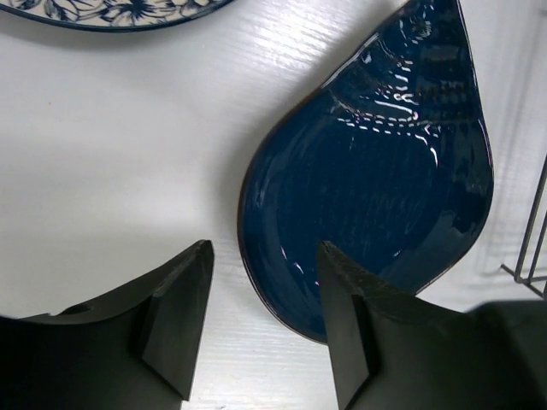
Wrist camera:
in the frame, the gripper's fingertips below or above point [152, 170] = below
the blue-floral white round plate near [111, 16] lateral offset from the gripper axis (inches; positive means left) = +2.6
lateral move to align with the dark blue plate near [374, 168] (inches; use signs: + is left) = -2.6
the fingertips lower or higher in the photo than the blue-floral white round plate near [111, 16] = lower
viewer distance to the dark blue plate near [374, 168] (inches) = 7.9
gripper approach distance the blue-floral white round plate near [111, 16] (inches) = 3.0
